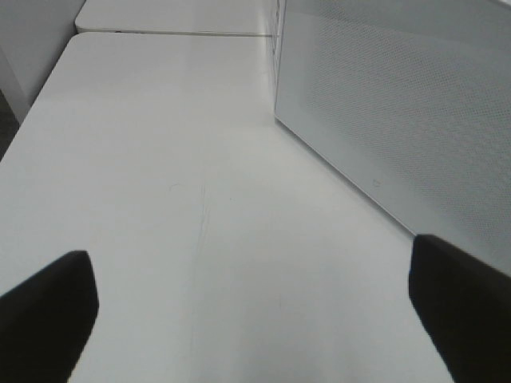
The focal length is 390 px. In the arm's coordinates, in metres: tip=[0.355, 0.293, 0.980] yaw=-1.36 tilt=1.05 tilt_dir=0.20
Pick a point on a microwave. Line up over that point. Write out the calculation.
Microwave: at (400, 120)
Going straight down, the gripper lands: below the image
Gap right in the image ≈ 0.141 m
Gap up in the image ≈ 0.220 m
Image right, in the arm's axes = (cos(yaw), sin(yaw)) = (cos(-1.36), sin(-1.36)) = (0.209, -0.978)
Image up, in the arm's axes = (-sin(yaw), cos(yaw)) = (0.978, 0.209)
Move = gap right · image right + gap up · image up = 0.141 · (0.209, -0.978) + 0.220 · (0.978, 0.209) = (0.245, -0.092) m
New position = tip + move = (0.355, 0.293) + (0.245, -0.092) = (0.600, 0.201) m
Length of the move = √(0.245² + (-0.092)²) = 0.262 m
Lined up already (within 0.02 m)? 0.262 ≥ 0.02, so no
